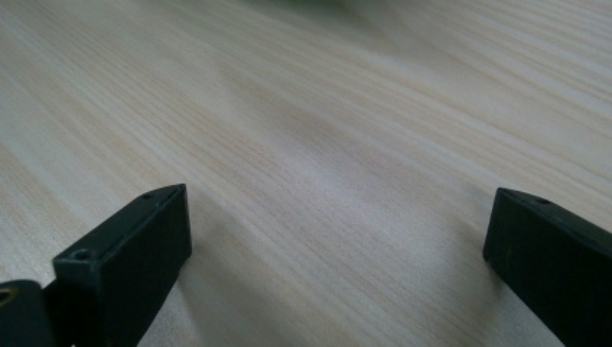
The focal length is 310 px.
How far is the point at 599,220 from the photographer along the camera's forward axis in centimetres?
10.3

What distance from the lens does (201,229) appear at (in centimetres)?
10.3

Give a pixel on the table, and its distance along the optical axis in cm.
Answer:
(325, 145), 11.7 cm

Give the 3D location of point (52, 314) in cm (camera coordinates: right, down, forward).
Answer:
(-3.9, 2.2, 4.8)

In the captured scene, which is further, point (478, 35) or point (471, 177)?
point (478, 35)

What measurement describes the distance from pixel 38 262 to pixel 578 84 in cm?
21.1

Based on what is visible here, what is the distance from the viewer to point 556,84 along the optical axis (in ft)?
0.43

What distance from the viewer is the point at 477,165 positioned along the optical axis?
11.3 cm

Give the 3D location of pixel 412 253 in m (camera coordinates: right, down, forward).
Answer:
(0.034, 0.025, 0.098)

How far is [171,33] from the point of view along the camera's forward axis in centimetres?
14.5

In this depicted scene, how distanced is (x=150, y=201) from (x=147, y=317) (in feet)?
0.08

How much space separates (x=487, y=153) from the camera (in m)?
0.12

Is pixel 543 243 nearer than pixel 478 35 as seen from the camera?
Yes

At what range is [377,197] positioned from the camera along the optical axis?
107mm

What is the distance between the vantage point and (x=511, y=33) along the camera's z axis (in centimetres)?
14.4

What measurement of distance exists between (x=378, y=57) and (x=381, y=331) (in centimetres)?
10.8

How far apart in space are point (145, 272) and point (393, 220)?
0.07 meters
